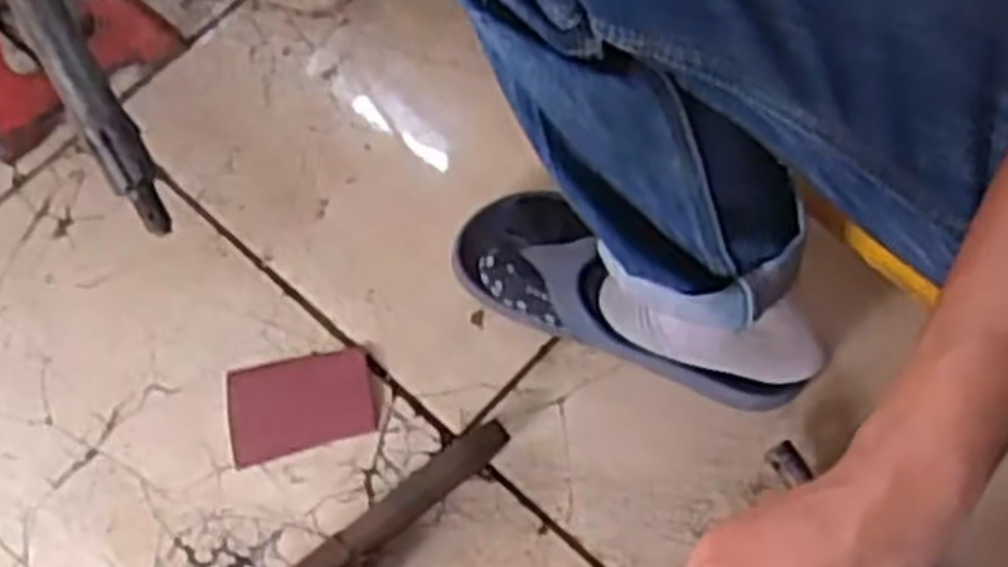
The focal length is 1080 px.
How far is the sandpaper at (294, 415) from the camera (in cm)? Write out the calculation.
Opposite edges: (227, 422), (380, 387)
Real size ≈ 10.9 cm
Size in pixels = √((380 - 227)² + (422 - 387)²) = 157 px
Distance = focal length · real size / size in pixels = 1080 · 10.9 / 157 = 75.0 cm
